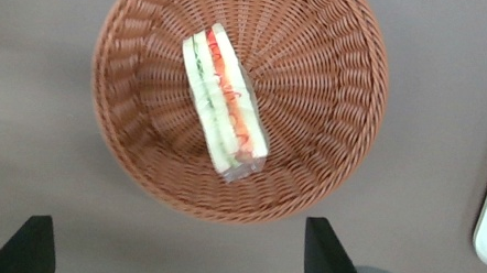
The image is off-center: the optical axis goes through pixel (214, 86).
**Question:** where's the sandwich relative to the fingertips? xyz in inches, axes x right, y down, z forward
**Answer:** [0.9, -1.4, 8.7]

